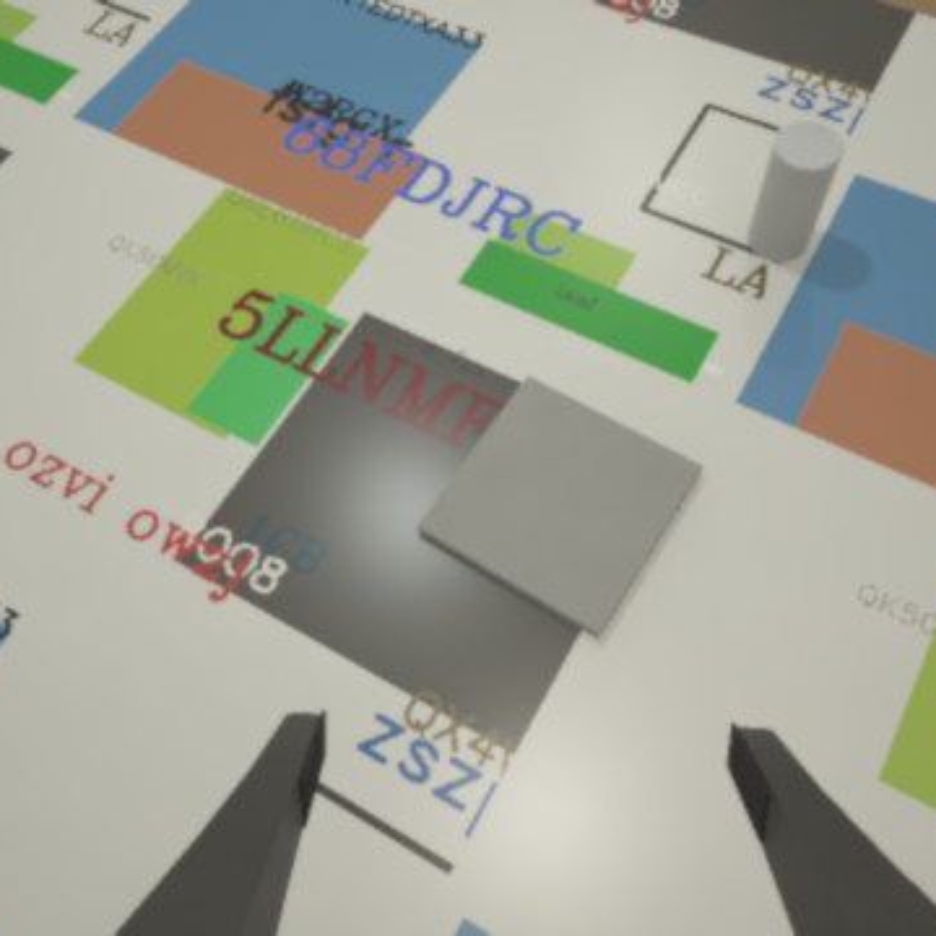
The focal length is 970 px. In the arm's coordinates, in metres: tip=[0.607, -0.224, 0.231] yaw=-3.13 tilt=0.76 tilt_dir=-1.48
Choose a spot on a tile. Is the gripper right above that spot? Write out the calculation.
Tile: pixel (560, 503)
Spot straight below the gripper: (531, 861)
Error right in the picture ≈ 0.010 m
Error up in the picture ≈ 0.128 m
Picture right, in the arm's axes = (cos(yaw), sin(yaw)) = (cos(-3.13), sin(-3.13)) = (-1.000, -0.012)
Picture up, in the arm's axes = (-sin(yaw), cos(yaw)) = (0.012, -1.000)
Move = error right × picture right + error up × picture up = 0.010 × (-1.000, -0.012) + 0.128 × (0.012, -1.000) = (-0.008, -0.128) m
Target = tip + move = (0.607, -0.224) + (-0.008, -0.128) = (0.599, -0.352) m
Distance to move = √((-0.008)² + (-0.128)²) = 0.128 m
Lined up (within 0.02 m)? 0.128 ≥ 0.02, so no
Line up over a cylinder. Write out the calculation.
Cylinder: pixel (794, 191)
Spot straight below the gripper: (531, 861)
Error right in the picture ≈ 0.104 m
Error up in the picture ≈ 0.249 m
Picture right, in the arm's axes = (cos(yaw), sin(yaw)) = (cos(-3.13), sin(-3.13)) = (-1.000, -0.012)
Picture up, in the arm's axes = (-sin(yaw), cos(yaw)) = (0.012, -1.000)
Move = error right × picture right + error up × picture up = 0.104 × (-1.000, -0.012) + 0.249 × (0.012, -1.000) = (-0.101, -0.250) m
Target = tip + move = (0.607, -0.224) + (-0.101, -0.250) = (0.506, -0.474) m
Distance to move = √((-0.101)² + (-0.250)²) = 0.270 m
Lined up before the move (within 0.02 m)? 0.270 ≥ 0.02, so no
